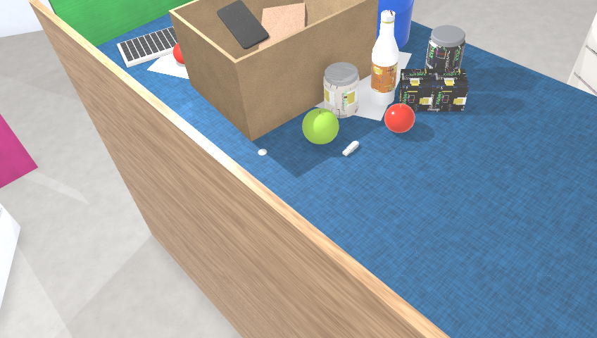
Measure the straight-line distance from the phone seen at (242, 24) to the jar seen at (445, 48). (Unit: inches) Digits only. 19.1
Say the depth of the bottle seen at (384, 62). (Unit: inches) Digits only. 41.7
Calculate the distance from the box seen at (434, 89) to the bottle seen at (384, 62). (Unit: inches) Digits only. 5.2
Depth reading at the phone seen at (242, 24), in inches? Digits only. 44.0
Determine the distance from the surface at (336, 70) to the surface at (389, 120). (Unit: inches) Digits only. 6.6
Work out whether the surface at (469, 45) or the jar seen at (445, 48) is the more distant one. surface at (469, 45)
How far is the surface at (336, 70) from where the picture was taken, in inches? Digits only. 42.4
